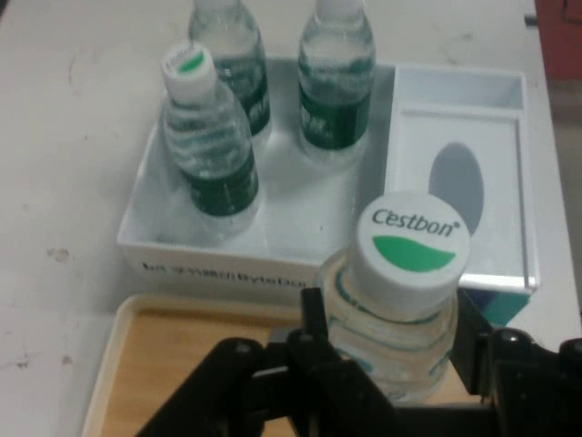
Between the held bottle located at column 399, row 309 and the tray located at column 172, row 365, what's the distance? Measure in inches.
12.8 in
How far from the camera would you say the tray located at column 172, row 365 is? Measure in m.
0.434 m
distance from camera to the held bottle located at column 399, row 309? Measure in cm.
14.6 cm
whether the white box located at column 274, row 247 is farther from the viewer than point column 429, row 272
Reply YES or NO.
YES
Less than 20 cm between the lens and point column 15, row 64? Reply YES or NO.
NO
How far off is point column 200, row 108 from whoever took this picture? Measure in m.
0.356 m
